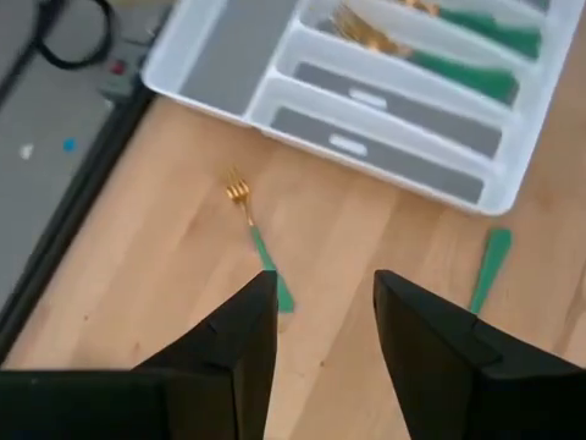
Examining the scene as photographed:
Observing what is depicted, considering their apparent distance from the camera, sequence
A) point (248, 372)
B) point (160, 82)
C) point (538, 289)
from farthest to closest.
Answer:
point (160, 82) → point (538, 289) → point (248, 372)

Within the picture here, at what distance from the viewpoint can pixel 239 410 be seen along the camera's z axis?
6.4 cm

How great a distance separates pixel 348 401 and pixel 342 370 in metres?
0.028

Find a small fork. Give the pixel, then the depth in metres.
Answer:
(255, 232), 0.414 metres

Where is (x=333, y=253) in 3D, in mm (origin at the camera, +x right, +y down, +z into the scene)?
(41, 34, 404)

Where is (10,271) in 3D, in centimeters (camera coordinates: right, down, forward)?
(-97.2, 17.8, 133.5)

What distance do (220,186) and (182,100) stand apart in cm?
9.6

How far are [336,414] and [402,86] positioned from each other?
0.340 metres

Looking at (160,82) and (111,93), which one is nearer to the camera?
(160,82)

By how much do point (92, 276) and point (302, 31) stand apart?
0.342m

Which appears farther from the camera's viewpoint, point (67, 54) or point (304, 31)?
point (67, 54)

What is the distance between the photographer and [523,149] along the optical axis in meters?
0.371

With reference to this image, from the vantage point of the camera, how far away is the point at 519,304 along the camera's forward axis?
0.378 metres

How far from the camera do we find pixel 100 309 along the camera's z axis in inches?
16.12

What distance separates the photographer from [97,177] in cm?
43.0

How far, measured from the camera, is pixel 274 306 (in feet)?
0.301

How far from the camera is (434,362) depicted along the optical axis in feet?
0.233

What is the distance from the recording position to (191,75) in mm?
455
